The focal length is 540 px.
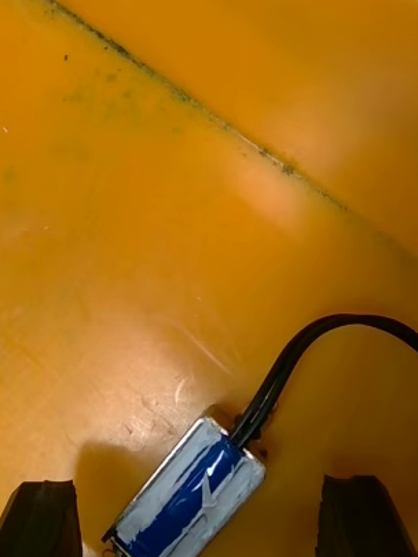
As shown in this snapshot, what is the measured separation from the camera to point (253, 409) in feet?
0.368

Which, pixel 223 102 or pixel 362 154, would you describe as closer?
pixel 362 154

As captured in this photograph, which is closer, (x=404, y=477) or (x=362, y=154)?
(x=362, y=154)

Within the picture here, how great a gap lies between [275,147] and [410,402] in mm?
60

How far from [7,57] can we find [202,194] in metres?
0.060

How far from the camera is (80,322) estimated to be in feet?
0.396

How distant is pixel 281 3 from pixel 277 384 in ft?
0.243

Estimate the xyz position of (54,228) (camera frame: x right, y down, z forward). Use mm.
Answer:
(-35, -11, 123)

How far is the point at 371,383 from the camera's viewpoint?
115 millimetres

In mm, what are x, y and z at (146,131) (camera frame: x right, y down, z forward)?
(-14, -34, 123)

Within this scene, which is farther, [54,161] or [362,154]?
[54,161]

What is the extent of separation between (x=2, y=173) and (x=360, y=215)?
0.083 metres

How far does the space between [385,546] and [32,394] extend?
3.01 inches

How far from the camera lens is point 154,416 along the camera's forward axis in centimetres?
11.8

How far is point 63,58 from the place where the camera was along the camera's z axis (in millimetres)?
126

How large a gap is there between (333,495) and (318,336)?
32 mm

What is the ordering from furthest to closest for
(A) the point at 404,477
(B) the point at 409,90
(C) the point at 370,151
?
1. (A) the point at 404,477
2. (C) the point at 370,151
3. (B) the point at 409,90

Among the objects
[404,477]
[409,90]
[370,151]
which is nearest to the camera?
[409,90]

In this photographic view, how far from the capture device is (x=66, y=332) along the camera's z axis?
12.1 cm

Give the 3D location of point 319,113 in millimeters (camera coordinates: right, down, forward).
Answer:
(18, -27, 88)

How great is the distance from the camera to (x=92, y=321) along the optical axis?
0.396ft

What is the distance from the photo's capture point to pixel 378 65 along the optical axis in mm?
66

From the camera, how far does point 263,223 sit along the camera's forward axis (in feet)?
0.391
